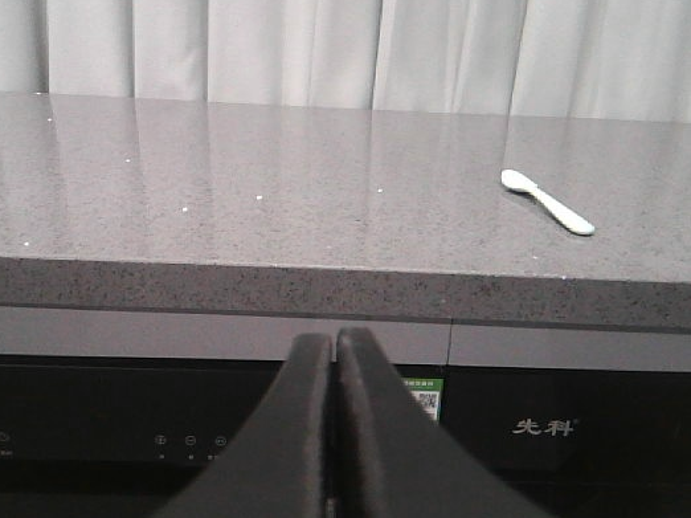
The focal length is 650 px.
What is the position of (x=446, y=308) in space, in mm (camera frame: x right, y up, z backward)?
(76, -37, -505)

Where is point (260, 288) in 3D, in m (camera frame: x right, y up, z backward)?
(-0.064, -0.022, -0.494)

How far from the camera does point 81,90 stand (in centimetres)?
105.6

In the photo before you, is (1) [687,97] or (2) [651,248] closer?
(2) [651,248]

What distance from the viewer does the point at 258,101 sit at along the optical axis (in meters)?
1.073

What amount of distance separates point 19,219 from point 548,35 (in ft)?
2.733

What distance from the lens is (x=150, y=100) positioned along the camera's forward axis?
3.424ft

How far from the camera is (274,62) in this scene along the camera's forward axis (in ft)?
3.459

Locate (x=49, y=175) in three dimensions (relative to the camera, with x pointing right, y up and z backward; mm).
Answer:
(-298, 84, -658)

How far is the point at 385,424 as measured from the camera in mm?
87

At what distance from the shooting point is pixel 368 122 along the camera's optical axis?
3.201 ft

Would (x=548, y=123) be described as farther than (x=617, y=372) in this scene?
Yes

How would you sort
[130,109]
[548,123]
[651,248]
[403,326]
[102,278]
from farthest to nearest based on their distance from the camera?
1. [548,123]
2. [130,109]
3. [651,248]
4. [403,326]
5. [102,278]

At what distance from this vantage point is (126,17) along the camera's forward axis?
101.4cm

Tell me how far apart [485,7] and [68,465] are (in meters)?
0.852

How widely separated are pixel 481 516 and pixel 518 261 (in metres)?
0.467

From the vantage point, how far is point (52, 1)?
996 millimetres

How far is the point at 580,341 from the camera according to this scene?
53.3 cm

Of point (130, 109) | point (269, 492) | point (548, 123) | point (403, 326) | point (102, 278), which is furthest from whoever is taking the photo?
point (548, 123)

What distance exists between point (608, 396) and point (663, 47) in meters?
0.741

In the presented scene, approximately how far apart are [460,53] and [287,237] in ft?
2.129

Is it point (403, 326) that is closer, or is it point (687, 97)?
point (403, 326)

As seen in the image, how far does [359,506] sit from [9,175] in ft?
2.179
